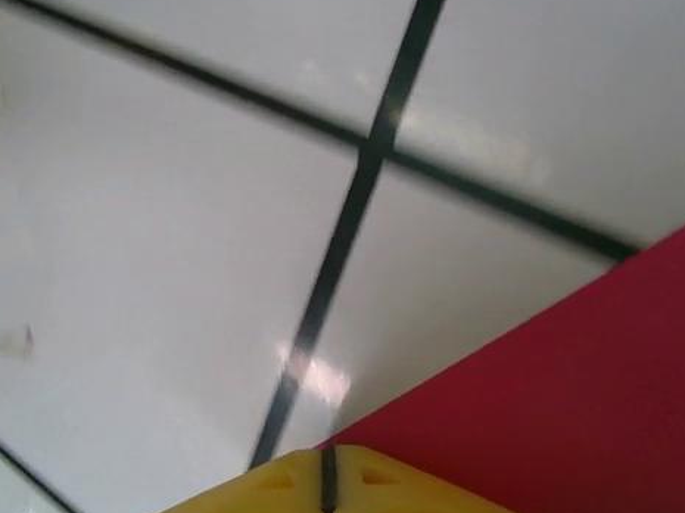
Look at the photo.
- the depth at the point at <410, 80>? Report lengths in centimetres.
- About 8.0cm
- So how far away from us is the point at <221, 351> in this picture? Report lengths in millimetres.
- About 101mm
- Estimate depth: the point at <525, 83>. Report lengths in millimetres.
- About 74mm
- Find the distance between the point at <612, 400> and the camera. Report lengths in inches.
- About 2.9in
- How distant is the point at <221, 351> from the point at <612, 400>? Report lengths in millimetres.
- About 62mm
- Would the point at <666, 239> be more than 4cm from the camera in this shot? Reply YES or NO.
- YES
